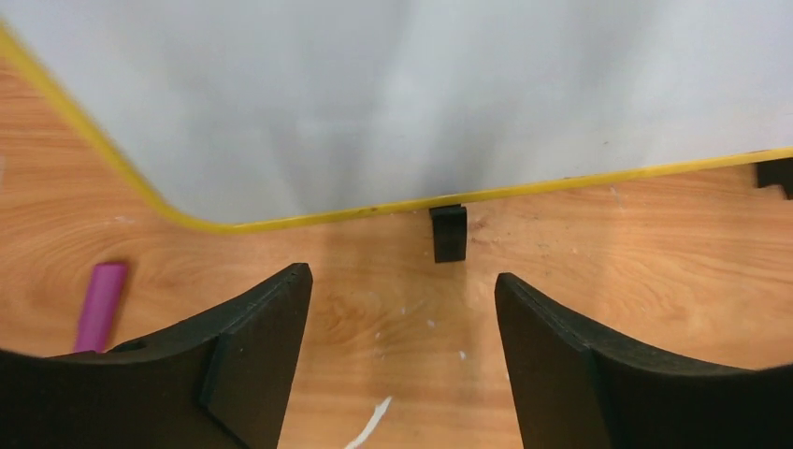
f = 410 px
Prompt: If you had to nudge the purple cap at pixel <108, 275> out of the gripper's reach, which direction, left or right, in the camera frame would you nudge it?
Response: left

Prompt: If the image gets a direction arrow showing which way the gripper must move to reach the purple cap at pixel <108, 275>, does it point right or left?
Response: left

